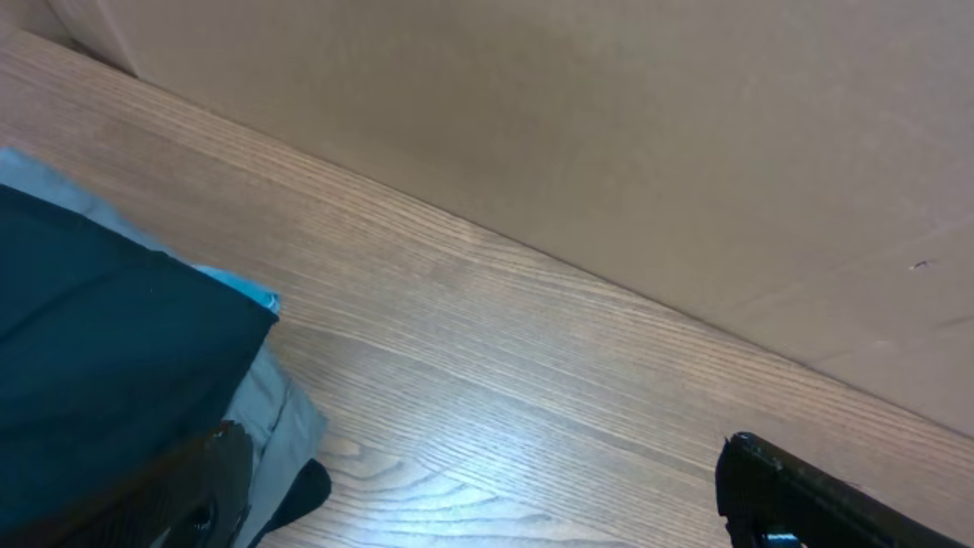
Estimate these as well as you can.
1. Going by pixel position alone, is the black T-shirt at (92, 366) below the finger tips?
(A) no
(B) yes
(A)
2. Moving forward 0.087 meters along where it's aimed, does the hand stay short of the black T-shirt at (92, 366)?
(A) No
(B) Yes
(B)
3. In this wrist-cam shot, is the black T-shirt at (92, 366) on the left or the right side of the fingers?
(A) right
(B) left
(B)
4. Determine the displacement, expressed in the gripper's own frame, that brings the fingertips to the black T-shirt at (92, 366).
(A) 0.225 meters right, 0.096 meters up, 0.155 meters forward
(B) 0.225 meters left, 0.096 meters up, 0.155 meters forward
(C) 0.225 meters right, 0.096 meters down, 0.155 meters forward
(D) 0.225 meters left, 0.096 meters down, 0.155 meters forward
(D)
